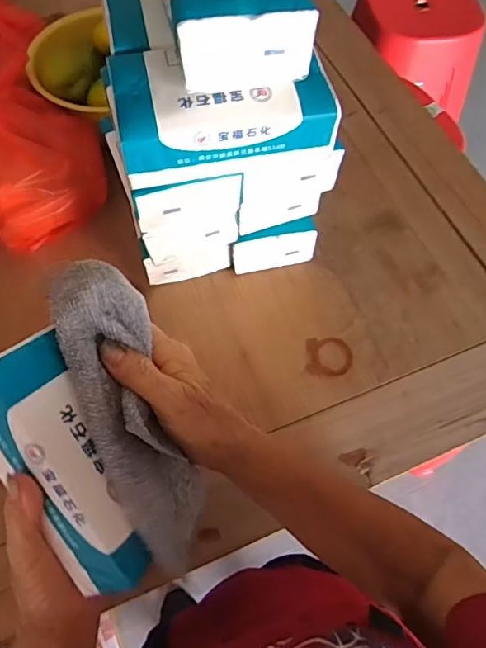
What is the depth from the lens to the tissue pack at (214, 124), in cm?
37.8
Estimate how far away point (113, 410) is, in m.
0.302
